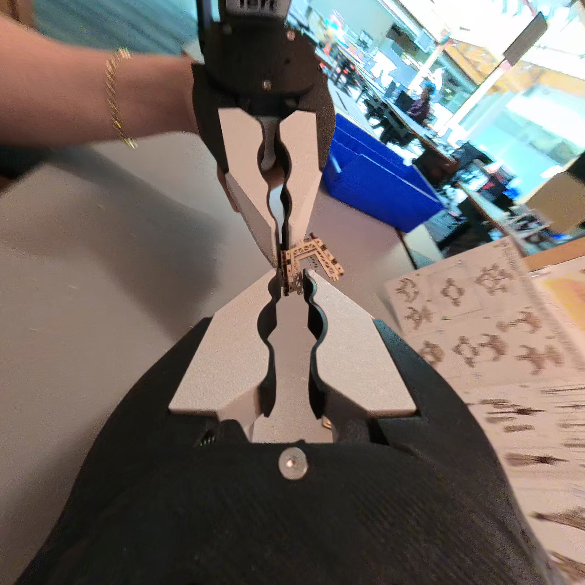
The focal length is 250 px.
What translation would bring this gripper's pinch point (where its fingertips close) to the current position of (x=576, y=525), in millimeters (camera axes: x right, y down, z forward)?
(226, 200, 43)

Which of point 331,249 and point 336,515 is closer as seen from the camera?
point 336,515

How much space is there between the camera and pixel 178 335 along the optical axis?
20.5cm

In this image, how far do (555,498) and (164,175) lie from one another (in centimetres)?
51.2

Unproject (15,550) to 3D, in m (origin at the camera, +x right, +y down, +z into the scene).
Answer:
(-0.127, 0.119, 0.113)

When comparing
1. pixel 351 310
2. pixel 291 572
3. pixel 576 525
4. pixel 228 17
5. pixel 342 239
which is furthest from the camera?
pixel 342 239

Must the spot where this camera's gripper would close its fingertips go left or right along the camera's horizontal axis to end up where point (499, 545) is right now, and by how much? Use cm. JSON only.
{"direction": "right", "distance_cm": 3.4}

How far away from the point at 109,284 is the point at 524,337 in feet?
1.405

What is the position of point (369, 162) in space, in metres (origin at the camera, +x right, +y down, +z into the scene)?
(0.147, -0.248, 0.470)

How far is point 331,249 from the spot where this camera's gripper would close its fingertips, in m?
0.268

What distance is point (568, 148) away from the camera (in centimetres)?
403.8

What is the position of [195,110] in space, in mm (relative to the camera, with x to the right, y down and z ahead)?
(-58, -109, 147)

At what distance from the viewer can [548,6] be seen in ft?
11.396

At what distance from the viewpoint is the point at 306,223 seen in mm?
157

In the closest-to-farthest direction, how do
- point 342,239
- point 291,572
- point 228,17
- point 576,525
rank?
point 291,572 → point 228,17 → point 576,525 → point 342,239

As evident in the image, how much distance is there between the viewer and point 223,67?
0.148 meters

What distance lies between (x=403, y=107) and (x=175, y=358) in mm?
4993

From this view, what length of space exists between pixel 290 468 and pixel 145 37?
147.57 inches

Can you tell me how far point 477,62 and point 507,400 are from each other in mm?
7098

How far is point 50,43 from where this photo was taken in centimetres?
20.2

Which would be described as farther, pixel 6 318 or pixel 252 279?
pixel 252 279

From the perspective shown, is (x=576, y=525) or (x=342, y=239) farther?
(x=342, y=239)

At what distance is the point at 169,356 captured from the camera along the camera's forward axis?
0.078 metres

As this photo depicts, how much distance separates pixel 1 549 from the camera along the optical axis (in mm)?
111

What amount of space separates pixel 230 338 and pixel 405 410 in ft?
0.186

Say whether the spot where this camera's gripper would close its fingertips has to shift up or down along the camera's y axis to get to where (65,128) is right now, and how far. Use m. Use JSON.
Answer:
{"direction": "up", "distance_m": 0.134}

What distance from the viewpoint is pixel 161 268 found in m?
0.232
